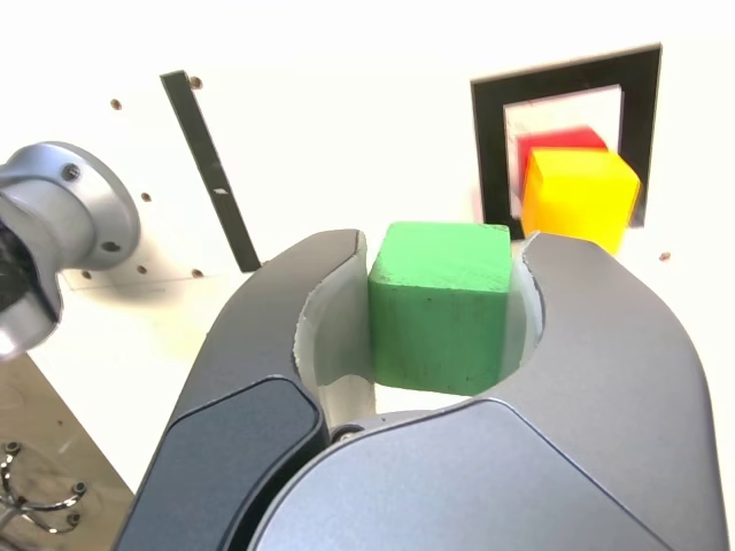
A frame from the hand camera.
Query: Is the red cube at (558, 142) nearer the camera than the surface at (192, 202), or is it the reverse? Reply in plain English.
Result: That would be the red cube at (558, 142).
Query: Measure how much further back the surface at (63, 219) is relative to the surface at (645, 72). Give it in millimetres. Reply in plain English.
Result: Depth difference is 73 millimetres.
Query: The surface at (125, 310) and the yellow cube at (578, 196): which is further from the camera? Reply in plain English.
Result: The surface at (125, 310) is farther.
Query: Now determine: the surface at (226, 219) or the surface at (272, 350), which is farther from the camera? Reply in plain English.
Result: The surface at (226, 219) is the farther one.
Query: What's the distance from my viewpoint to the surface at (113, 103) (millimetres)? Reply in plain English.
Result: Roughly 302 millimetres from the viewpoint.
